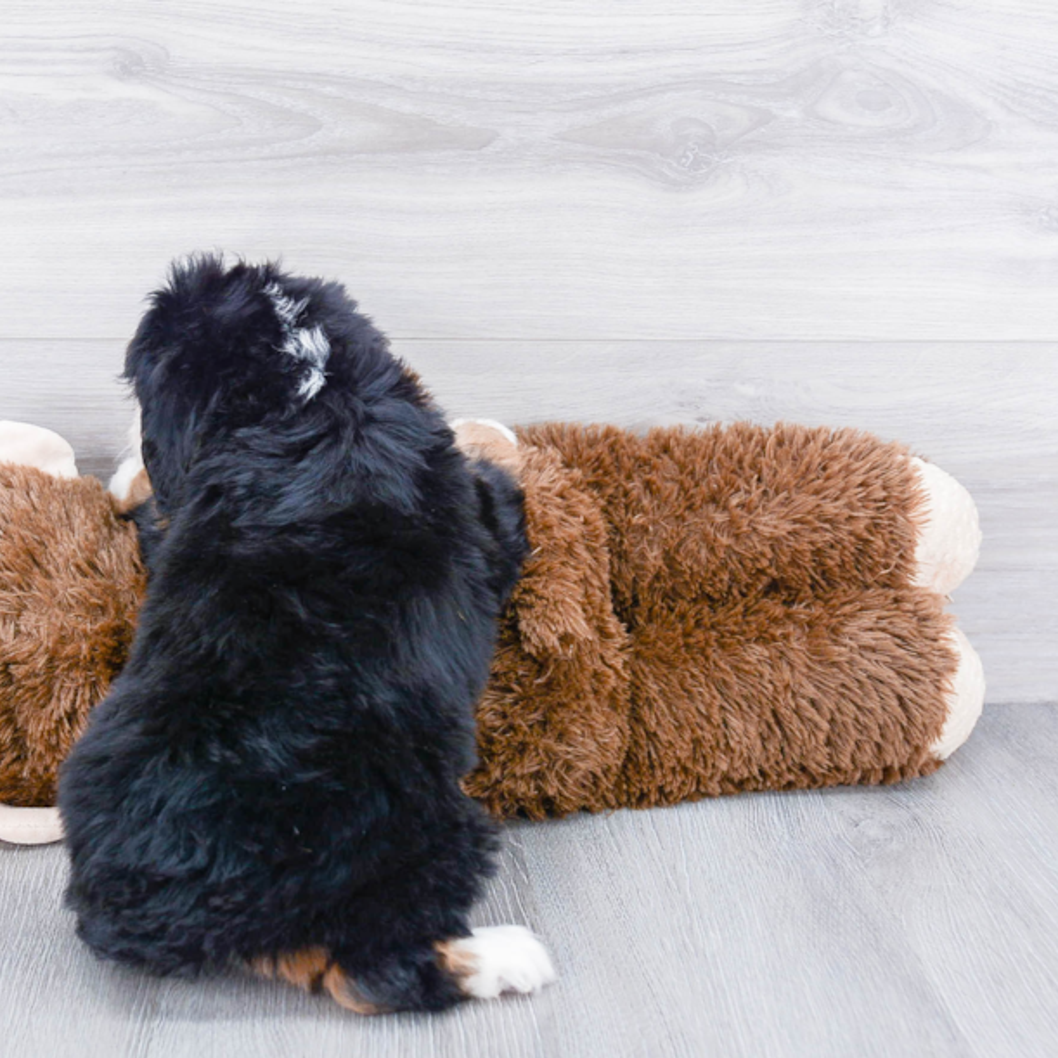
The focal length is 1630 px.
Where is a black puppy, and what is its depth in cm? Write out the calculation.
Position in the image: (298, 662)
Opposite edges: (272, 267), (309, 984)
Size in pixels = √((309 − 272)² + (984 − 267)²) = 718 px
Physical size ≈ 28.2 cm
Depth = focal length × physical size / size in pixels = 1630 × 28.2 / 718 = 64.0 cm
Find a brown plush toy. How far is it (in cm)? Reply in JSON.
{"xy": [584, 665], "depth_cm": 73.7}
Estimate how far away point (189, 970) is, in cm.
63.9
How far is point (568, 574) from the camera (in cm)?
73.3
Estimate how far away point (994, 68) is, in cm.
78.4
